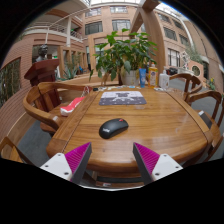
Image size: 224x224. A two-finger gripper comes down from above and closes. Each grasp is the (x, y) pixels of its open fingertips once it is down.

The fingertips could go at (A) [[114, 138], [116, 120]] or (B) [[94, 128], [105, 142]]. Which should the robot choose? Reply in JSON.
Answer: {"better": "A", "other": "slips"}

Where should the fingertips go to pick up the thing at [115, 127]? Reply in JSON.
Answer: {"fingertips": [[99, 125], [116, 139]]}

